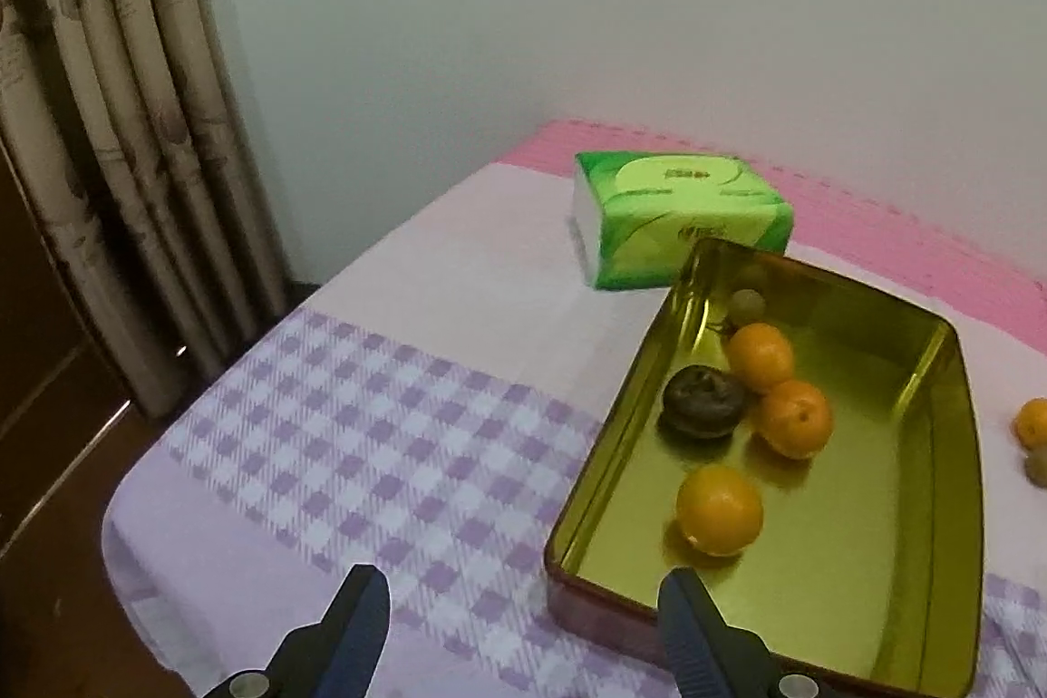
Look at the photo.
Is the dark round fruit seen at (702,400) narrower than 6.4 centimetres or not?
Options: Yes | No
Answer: Yes
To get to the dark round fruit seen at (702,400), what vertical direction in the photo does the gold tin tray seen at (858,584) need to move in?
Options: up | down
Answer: up
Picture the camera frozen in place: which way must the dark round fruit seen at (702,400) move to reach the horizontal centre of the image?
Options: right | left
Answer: left
